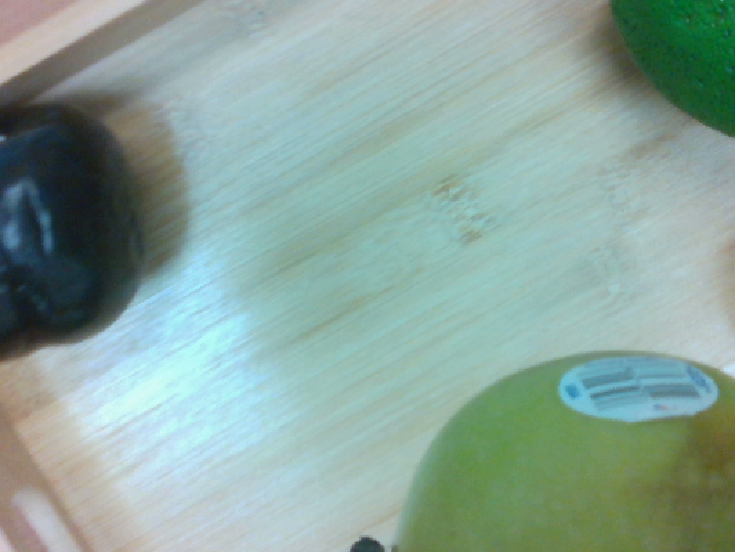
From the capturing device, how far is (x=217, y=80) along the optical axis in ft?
0.736

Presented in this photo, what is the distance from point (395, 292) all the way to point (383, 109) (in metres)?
0.050

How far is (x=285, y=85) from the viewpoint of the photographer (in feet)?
0.738

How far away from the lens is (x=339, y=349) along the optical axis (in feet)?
0.772

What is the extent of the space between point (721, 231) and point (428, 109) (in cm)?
8.9

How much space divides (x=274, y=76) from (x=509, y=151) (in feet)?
0.220

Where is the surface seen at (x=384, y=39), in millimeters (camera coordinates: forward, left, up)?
(224, -5, 64)

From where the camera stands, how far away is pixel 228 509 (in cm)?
24.0

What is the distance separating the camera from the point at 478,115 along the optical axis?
0.747 feet

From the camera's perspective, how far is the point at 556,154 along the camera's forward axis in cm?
23.0

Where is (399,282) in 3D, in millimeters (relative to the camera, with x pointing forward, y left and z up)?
(233, -9, -2)

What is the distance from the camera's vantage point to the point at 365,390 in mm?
237

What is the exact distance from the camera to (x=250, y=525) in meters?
0.241

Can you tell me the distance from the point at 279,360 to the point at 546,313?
0.250 feet

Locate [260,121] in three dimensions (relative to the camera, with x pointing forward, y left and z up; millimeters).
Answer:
(226, 29, 42)

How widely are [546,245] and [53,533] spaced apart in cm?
15.6

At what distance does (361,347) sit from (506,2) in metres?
0.102

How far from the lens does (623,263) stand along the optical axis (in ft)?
0.770
